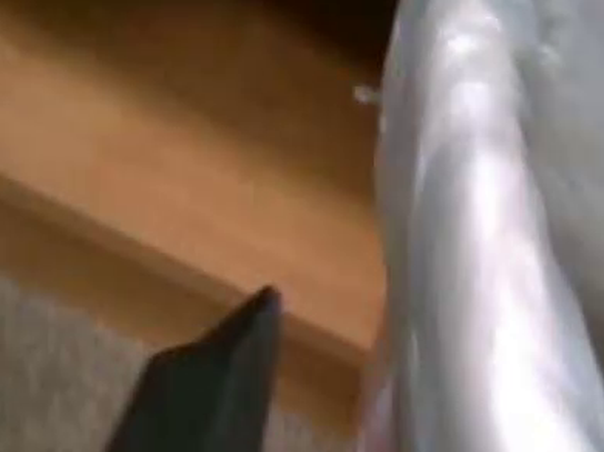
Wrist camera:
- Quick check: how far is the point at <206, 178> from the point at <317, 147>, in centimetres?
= 7.5
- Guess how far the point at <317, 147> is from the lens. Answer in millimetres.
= 480
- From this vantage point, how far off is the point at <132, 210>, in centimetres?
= 41.9
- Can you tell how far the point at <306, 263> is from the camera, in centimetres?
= 42.4
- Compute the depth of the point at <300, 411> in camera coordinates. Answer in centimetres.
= 43.7
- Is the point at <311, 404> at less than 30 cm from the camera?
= No.
